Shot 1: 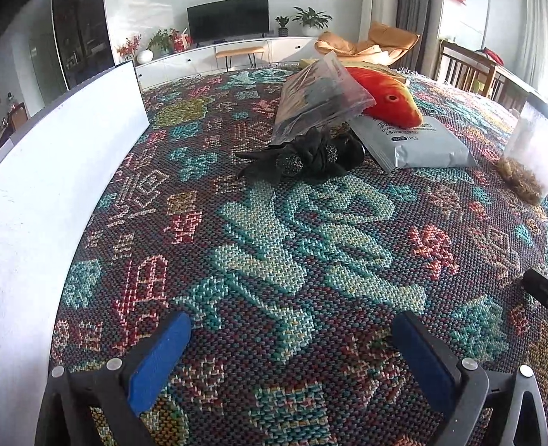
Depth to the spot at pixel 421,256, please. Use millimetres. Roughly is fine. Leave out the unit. 125
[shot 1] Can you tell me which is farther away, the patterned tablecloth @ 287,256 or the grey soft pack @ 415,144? grey soft pack
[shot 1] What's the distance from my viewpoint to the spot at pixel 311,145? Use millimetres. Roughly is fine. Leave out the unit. 149
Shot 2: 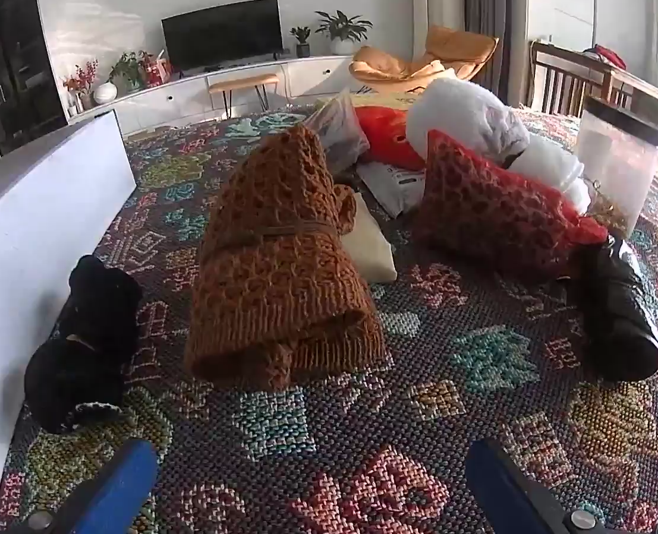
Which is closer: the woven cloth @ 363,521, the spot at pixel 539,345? woven cloth @ 363,521
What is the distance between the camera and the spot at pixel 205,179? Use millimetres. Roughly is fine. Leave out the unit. 360
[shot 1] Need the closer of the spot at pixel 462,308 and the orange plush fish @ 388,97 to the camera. spot at pixel 462,308
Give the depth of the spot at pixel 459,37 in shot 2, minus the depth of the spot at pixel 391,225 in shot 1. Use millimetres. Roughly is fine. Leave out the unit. 1783
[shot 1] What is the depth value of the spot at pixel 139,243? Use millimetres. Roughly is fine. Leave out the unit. 142
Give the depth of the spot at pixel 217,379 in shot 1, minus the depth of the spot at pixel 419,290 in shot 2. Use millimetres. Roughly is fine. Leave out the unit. -127
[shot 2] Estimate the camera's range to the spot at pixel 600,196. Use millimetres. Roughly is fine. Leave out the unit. 257
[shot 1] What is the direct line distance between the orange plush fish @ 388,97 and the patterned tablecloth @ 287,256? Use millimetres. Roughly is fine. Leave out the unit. 174
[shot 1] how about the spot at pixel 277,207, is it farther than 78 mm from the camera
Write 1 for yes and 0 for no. 1
